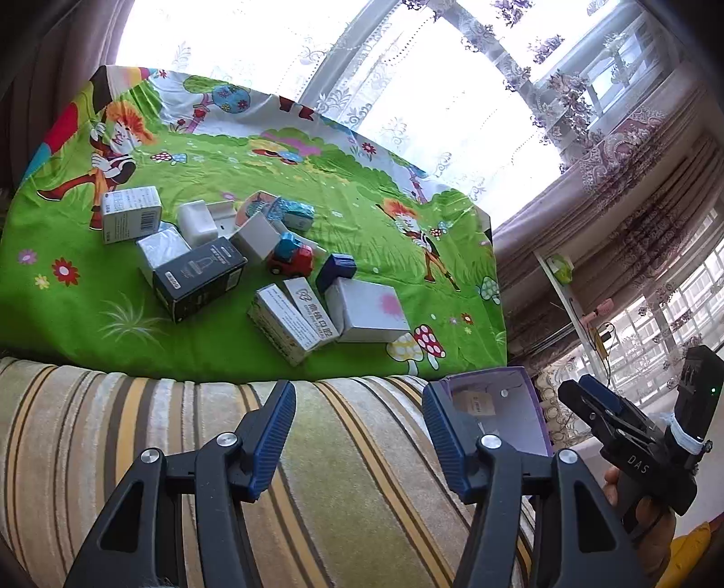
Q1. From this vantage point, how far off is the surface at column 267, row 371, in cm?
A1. Roughly 24.6 centimetres.

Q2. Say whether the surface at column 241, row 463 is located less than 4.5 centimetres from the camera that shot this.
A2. no

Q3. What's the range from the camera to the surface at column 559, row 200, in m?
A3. The surface at column 559, row 200 sits about 0.836 metres away.

